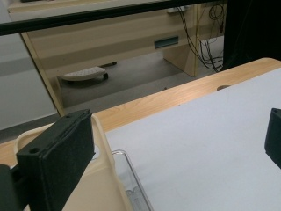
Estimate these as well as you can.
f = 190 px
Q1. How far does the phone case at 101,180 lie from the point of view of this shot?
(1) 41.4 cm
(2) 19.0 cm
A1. 2

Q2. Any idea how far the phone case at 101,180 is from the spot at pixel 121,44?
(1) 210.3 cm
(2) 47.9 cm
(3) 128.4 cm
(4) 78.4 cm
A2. 3

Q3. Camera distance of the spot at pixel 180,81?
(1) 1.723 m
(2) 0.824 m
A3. 1

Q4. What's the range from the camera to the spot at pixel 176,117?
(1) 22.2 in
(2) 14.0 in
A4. 2

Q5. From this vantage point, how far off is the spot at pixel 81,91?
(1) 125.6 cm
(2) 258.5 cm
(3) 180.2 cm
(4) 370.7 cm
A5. 3

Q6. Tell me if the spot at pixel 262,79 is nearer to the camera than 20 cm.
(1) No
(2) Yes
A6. 1

